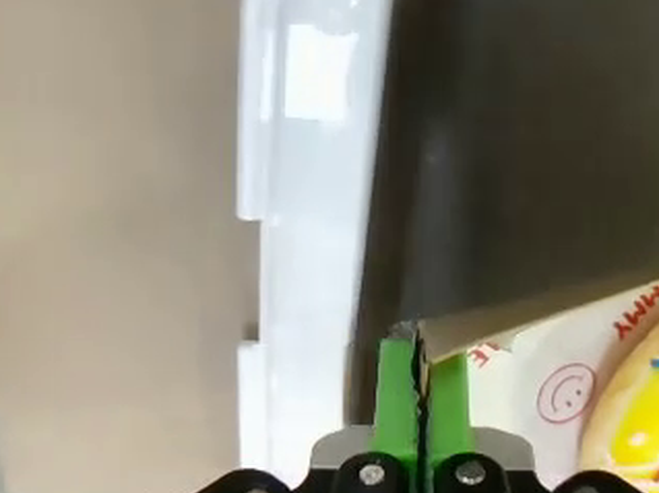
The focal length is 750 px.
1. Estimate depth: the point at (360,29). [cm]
approximately 44.1 cm
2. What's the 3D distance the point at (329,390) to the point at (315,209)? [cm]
approximately 15.3 cm
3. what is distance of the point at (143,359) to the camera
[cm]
approximately 57.3 cm
